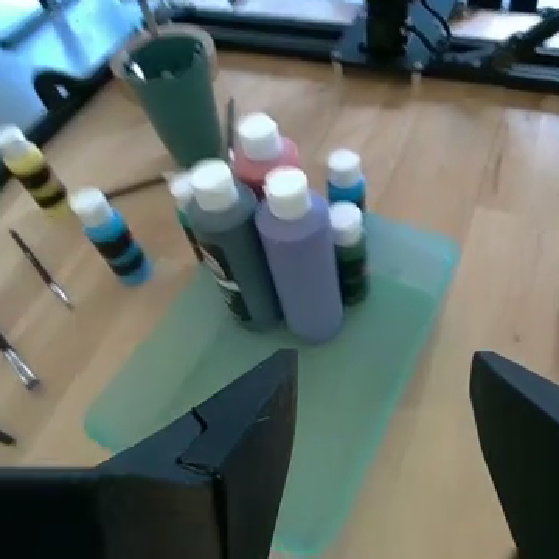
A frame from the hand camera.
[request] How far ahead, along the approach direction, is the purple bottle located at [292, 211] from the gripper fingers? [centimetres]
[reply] 21.7 centimetres in the pointing direction.
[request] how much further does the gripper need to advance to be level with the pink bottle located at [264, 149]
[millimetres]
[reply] That'd be 265 millimetres.
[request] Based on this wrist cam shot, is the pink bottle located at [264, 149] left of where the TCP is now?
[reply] yes
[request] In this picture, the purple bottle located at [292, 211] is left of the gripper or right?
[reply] Left!
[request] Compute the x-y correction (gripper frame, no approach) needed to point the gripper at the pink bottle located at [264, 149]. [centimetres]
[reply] In the gripper's own frame, pointing the fingers straight at the pink bottle located at [264, 149] calls for a shift of 6.2 centimetres left and 2.4 centimetres up.
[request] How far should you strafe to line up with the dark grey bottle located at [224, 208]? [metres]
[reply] 0.084 metres left.
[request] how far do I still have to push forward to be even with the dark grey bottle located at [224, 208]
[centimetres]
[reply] The dark grey bottle located at [224, 208] is 22.7 centimetres ahead.
